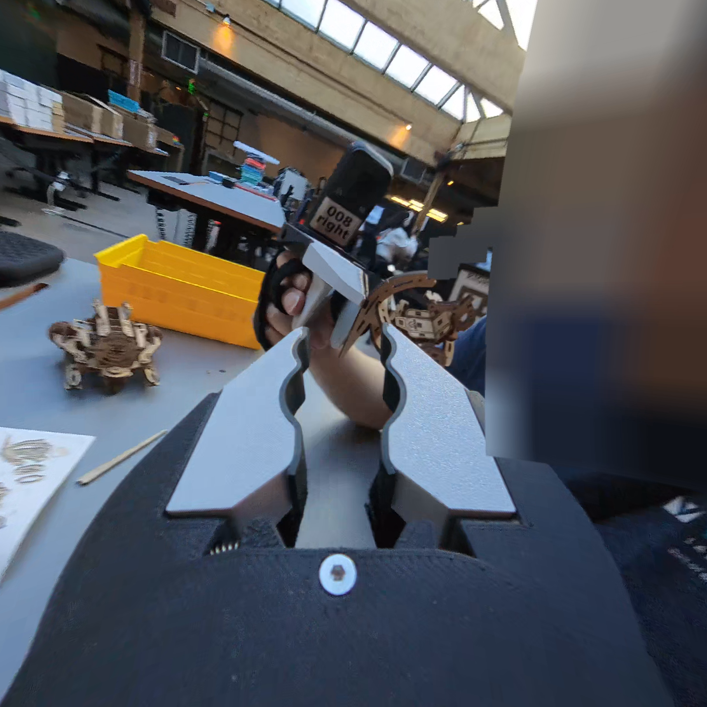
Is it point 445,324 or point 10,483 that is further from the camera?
point 10,483

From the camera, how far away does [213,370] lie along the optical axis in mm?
512

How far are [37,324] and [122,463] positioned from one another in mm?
302

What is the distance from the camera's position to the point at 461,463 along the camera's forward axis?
72 millimetres

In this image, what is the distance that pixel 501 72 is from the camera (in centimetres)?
385.9

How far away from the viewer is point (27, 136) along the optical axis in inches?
90.71

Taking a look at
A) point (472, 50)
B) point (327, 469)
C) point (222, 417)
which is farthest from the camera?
point (472, 50)

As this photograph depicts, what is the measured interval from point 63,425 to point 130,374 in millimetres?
86

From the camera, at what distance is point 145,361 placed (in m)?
0.41

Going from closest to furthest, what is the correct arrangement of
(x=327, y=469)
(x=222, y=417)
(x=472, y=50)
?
(x=222, y=417), (x=327, y=469), (x=472, y=50)

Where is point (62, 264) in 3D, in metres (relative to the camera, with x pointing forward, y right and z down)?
(0.623, -0.588, -0.178)

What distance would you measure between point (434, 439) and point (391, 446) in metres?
0.01

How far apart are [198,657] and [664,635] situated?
31.6 cm

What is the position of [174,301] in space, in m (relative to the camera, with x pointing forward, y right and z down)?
(0.536, -0.309, -0.089)

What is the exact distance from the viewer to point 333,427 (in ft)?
1.64

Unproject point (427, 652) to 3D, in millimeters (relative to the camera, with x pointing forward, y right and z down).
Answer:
(42, 10, 41)

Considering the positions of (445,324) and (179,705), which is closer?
(179,705)

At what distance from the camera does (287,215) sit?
426.0 cm

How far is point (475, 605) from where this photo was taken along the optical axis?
46mm

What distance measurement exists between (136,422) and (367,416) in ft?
0.99

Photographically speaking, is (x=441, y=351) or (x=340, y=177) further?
(x=340, y=177)

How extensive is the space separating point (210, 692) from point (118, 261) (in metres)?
0.68

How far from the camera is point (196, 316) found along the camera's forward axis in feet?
1.83
